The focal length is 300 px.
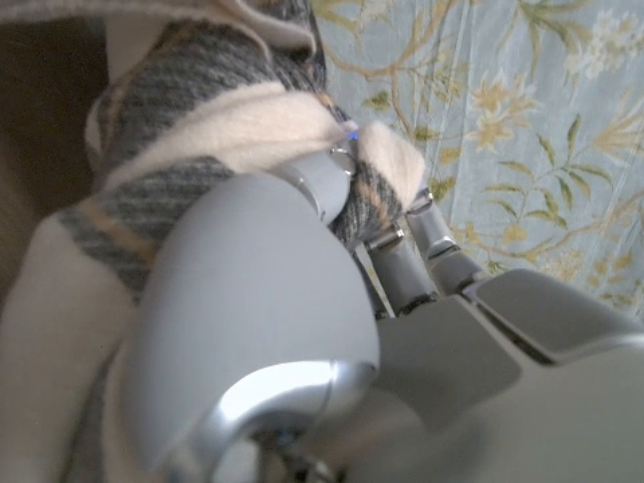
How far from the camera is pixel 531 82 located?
410mm

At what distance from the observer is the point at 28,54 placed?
19.7cm

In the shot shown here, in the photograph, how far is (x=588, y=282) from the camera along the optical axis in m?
0.539

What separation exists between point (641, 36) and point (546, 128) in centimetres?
13.2

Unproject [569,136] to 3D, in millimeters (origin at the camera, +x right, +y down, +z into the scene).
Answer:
(380, -148, 430)

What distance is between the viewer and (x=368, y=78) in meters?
0.457

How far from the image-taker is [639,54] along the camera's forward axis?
36.7 centimetres

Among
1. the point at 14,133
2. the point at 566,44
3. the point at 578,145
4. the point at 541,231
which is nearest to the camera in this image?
the point at 14,133

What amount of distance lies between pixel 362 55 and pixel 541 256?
0.461 m

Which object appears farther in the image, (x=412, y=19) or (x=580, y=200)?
(x=580, y=200)

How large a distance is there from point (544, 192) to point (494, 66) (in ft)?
0.695

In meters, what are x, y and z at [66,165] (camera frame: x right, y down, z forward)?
(-0.167, -0.046, 0.213)

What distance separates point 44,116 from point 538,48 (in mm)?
533

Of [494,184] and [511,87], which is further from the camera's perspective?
[494,184]

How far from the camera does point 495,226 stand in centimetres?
52.5

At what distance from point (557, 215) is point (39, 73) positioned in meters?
0.655

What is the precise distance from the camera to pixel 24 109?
0.195m

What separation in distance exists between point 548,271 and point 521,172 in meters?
0.208

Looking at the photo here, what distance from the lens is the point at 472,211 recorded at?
0.520 meters

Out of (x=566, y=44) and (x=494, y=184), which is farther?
(x=494, y=184)

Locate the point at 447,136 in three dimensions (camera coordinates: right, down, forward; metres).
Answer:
(0.204, -0.156, 0.470)

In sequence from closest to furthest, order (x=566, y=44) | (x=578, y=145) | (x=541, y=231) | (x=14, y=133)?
(x=14, y=133)
(x=566, y=44)
(x=578, y=145)
(x=541, y=231)

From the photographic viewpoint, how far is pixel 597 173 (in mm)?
445
